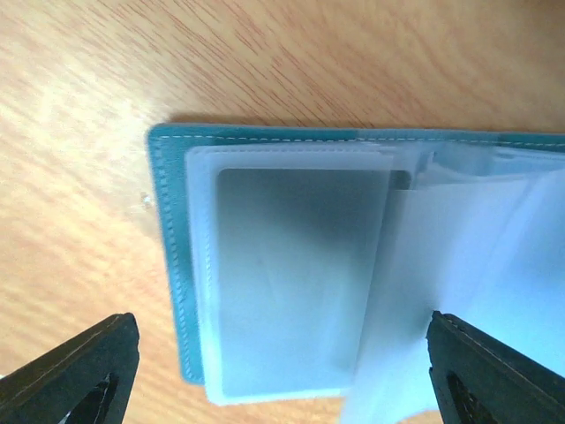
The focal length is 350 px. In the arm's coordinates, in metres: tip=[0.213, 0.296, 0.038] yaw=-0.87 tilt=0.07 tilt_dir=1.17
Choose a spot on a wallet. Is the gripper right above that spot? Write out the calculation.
Wallet: pixel (316, 243)
Where the gripper would land: (284, 287)
Offset right in the picture: about 0.010 m
Offset up in the picture: about 0.016 m
Picture right, in the arm's axes = (cos(yaw), sin(yaw)) = (cos(-0.87), sin(-0.87)) = (0.645, -0.764)
Picture up, in the arm's axes = (-sin(yaw), cos(yaw)) = (0.764, 0.645)
Move = offset right * picture right + offset up * picture up = 0.010 * (0.645, -0.764) + 0.016 * (0.764, 0.645) = (0.019, 0.003) m
New position = tip + move = (0.213, 0.296) + (0.019, 0.003) = (0.232, 0.299) m
Distance to move = sqrt(0.019^2 + 0.003^2) = 0.019 m
Lined up (within 0.02 m)? 0.019 < 0.02, so yes
